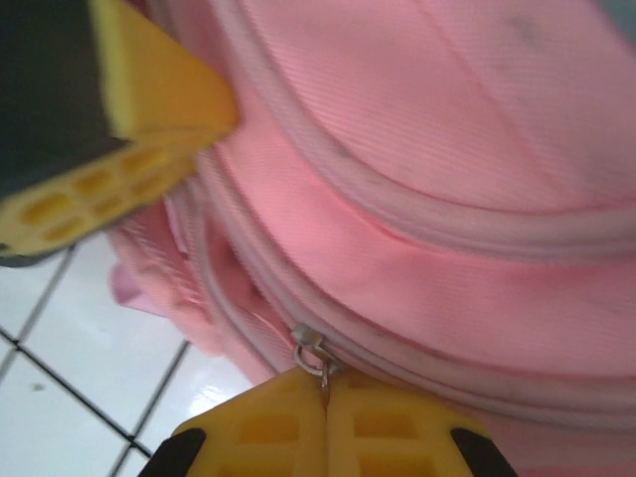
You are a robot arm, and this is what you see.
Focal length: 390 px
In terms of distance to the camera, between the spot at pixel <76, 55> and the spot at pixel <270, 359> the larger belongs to the spot at pixel <270, 359>.
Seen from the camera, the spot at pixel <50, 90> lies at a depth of 7.3 cm.
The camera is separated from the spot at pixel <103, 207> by 9.9 cm.
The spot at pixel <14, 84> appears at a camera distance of 7.1 cm.
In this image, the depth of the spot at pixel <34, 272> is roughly 24.7 cm.
